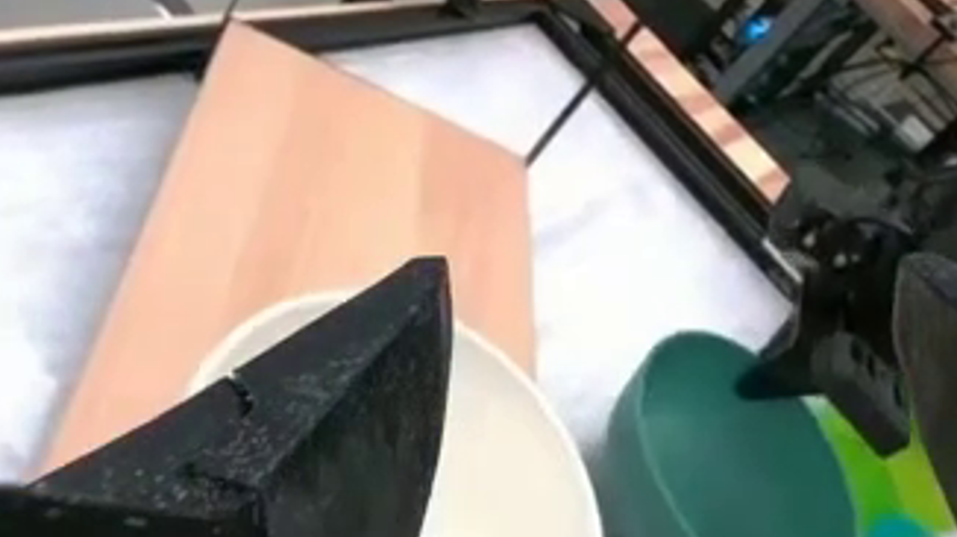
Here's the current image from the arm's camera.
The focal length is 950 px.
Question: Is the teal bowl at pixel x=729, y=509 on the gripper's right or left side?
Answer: Right, judging by the image.

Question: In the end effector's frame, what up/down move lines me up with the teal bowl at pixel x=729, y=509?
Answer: It's 11.8 inches down.

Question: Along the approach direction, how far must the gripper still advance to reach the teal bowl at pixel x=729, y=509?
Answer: Approx. 12.0 inches.

